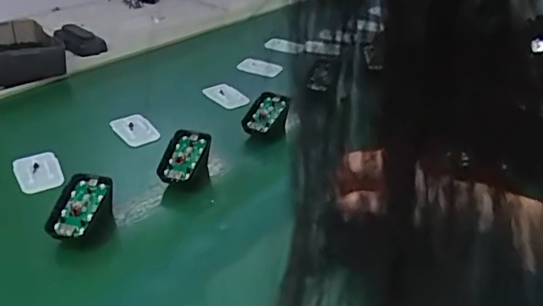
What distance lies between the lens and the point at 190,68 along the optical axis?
960 millimetres

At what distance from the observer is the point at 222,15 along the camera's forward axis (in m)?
0.98

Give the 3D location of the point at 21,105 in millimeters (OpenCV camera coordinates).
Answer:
(-345, -65, 686)

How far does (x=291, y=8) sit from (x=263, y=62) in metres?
0.37

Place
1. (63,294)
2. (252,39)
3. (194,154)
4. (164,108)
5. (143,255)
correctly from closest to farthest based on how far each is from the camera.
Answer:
1. (63,294)
2. (143,255)
3. (194,154)
4. (164,108)
5. (252,39)

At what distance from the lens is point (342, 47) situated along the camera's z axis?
2.834 ft

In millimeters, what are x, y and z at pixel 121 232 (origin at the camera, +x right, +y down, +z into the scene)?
(-147, 78, 488)

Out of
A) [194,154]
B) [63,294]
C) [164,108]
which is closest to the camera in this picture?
[63,294]

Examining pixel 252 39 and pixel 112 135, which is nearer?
pixel 112 135

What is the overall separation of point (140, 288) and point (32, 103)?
14.18 inches

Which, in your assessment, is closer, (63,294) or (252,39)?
(63,294)

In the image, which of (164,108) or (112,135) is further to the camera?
(164,108)

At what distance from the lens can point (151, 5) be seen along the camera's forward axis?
108.1cm

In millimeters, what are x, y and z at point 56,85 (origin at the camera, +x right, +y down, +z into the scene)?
(-321, -101, 742)

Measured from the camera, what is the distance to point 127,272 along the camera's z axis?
48.0 centimetres

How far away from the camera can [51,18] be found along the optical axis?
0.97 m

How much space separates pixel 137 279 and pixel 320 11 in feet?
2.99

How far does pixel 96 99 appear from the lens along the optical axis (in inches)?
29.55

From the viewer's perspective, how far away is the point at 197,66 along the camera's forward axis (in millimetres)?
982

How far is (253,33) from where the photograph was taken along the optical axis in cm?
106.5

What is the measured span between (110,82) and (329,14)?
64.4 centimetres

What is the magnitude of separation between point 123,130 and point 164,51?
32.4 cm

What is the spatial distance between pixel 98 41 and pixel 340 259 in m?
0.58
